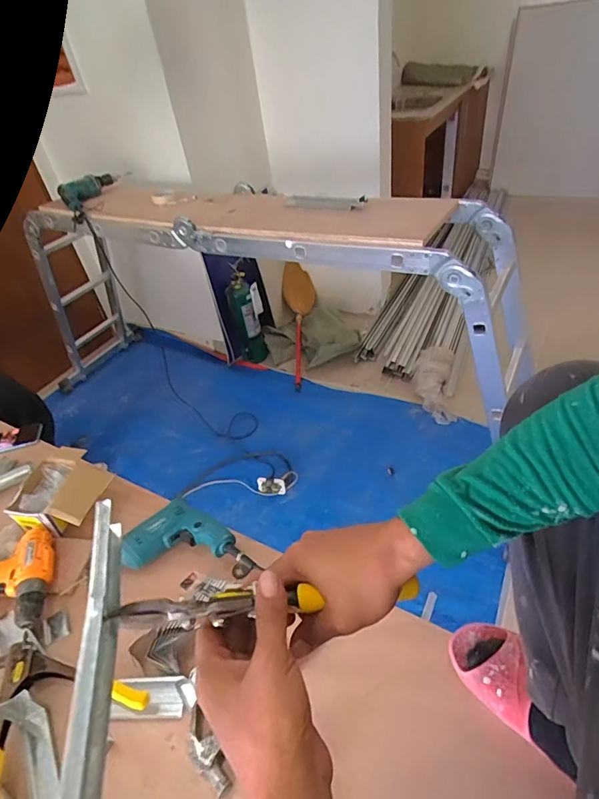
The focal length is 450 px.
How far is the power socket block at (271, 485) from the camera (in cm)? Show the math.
Edges: (257, 487), (286, 487)
Real size: about 11.7 cm
Size in the image = 286 - 257 = 29 px
Distance from the camera = focal length * real size / size in the image = 450 * 11.7 / 29 = 181.6 cm
